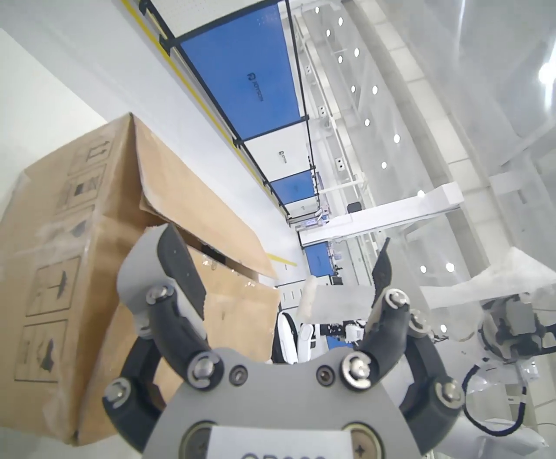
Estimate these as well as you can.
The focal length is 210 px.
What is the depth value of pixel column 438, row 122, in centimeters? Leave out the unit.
619.0

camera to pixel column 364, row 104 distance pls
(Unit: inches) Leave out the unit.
302.9

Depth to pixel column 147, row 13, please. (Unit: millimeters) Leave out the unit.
1531

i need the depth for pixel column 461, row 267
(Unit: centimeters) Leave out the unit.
629.5

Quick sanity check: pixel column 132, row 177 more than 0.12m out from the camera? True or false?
true

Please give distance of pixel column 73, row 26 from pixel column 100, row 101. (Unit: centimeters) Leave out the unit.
38.9

